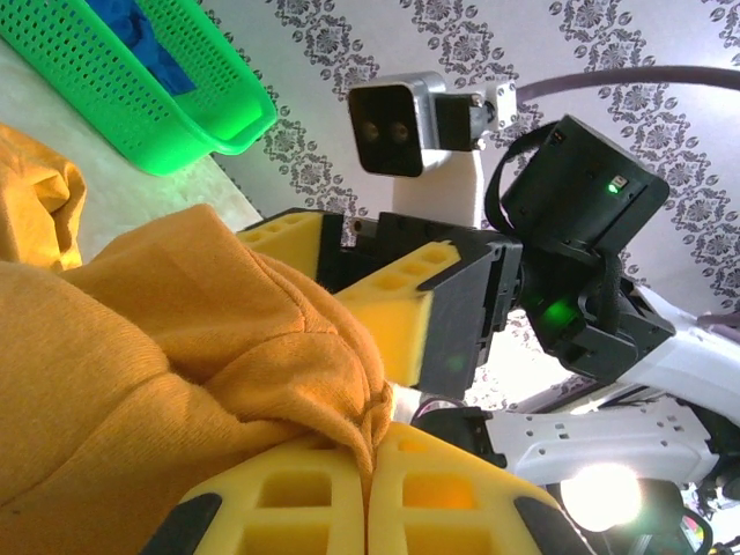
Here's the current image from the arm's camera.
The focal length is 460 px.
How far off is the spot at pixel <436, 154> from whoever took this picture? Approximately 20.2 centimetres.
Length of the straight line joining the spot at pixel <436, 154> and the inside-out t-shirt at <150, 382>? Approximately 16.3 centimetres.
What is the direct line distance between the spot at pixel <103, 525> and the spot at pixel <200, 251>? Approximately 5.7 centimetres.
